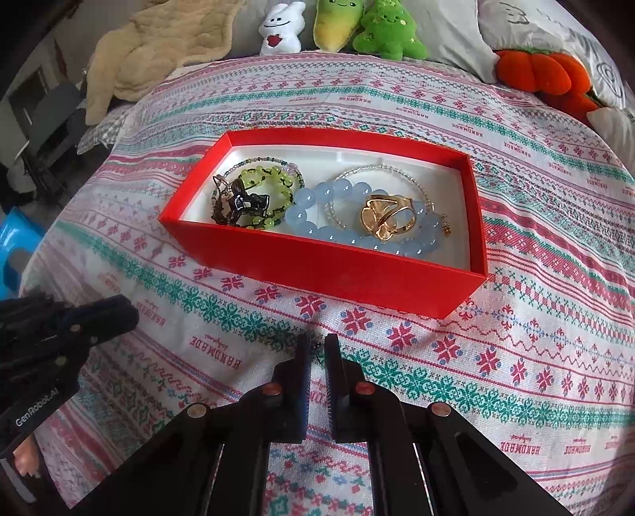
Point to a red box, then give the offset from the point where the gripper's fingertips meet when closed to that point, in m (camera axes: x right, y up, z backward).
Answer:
[317, 269], offset (-0.002, 0.041, 0.008)

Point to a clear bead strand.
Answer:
[356,170]

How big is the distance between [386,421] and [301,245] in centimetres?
7.8

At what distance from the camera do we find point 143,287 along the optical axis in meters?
0.165

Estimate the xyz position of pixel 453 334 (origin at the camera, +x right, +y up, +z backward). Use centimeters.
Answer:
(7.8, -3.2, -12.5)

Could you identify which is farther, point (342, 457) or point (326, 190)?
point (326, 190)

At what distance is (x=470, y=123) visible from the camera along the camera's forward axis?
21.3 cm

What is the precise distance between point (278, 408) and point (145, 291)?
6.26 inches

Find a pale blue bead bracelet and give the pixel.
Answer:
[328,195]

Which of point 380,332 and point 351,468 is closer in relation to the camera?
point 351,468

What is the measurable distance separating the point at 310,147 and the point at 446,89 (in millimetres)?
263

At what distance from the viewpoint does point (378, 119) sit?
0.221m

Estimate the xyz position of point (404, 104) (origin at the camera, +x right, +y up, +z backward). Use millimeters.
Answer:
(106, 217, -233)

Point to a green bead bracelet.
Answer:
[274,178]

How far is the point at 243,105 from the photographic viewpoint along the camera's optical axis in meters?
0.288

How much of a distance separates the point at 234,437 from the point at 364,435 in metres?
0.042

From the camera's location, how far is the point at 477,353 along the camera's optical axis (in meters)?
0.116

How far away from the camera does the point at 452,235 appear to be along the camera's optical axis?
11.4cm

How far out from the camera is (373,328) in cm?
13.3

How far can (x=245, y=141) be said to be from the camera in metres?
0.163

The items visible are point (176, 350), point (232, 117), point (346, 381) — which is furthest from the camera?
point (232, 117)
